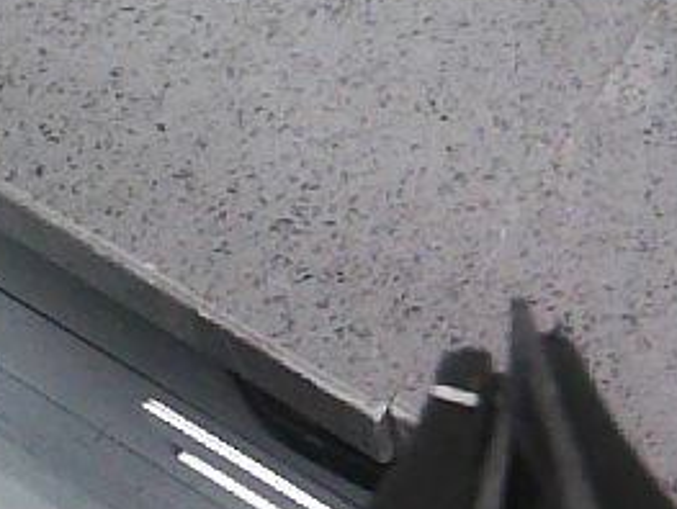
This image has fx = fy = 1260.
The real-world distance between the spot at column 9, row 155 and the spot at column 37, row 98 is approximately 0.02 m.
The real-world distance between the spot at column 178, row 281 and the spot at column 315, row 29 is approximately 0.09 m.
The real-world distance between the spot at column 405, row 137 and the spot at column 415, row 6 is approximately 0.05 m.
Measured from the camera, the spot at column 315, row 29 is 0.38 m away.
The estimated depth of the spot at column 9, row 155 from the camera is 0.37 m.
